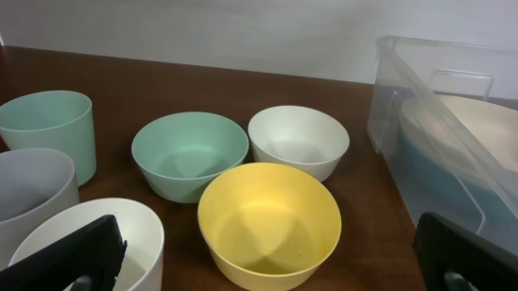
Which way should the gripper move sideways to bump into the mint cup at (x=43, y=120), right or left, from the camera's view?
left
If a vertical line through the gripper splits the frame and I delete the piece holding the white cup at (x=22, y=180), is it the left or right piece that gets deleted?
left
